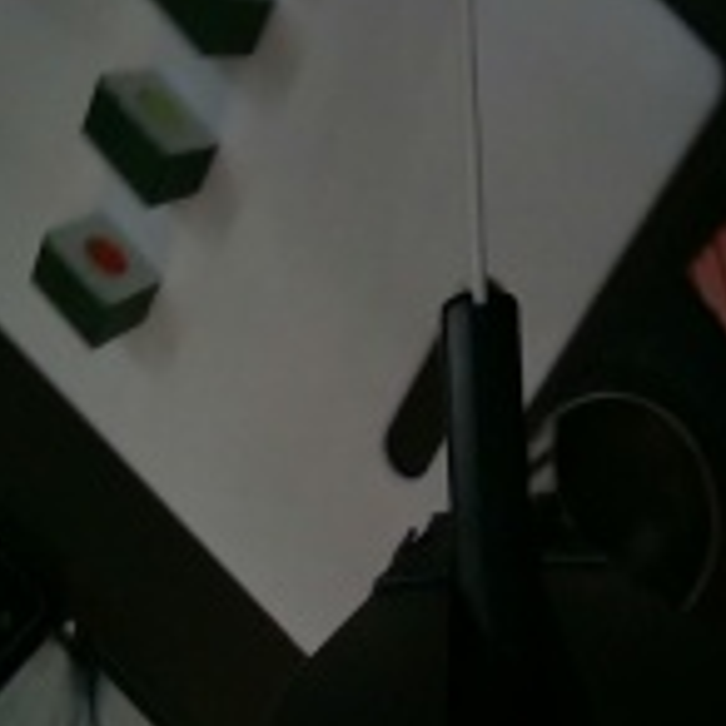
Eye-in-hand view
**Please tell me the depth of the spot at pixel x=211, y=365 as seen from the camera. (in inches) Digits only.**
14.8

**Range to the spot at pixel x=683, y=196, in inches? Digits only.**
10.9

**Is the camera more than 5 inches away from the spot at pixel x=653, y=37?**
yes

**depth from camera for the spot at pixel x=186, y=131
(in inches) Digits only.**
13.4

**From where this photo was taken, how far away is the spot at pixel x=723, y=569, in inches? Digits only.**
11.7

